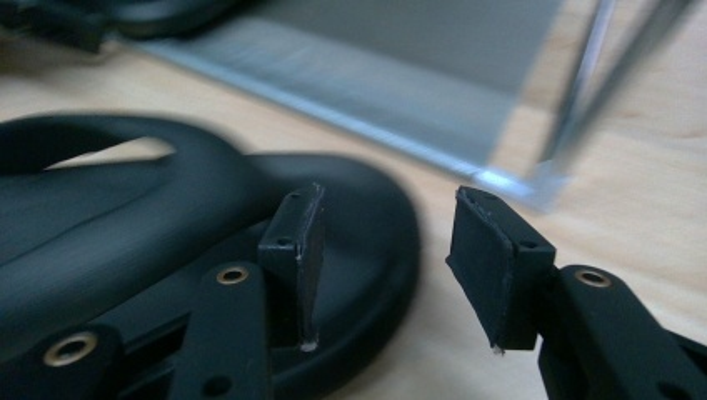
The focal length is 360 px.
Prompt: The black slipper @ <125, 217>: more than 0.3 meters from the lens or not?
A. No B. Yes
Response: A.

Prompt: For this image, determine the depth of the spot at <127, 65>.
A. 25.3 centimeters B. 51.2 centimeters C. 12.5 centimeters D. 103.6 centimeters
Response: A.

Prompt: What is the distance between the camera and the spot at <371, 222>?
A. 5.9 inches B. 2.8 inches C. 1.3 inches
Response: A.

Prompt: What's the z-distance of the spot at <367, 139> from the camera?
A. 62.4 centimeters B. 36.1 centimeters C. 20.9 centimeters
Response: C.

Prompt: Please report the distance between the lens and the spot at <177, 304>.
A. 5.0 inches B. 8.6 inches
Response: A.

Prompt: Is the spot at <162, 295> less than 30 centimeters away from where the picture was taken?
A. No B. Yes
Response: B.

